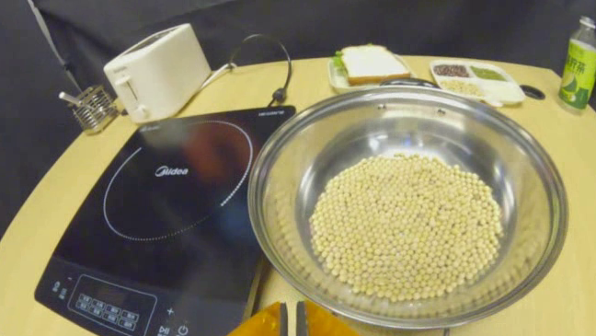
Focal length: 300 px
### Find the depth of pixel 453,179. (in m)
0.289

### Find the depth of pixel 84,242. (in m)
0.267

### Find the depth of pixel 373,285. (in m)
0.223

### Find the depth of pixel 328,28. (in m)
0.668

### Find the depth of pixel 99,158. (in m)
0.484

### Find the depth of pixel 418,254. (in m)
0.237

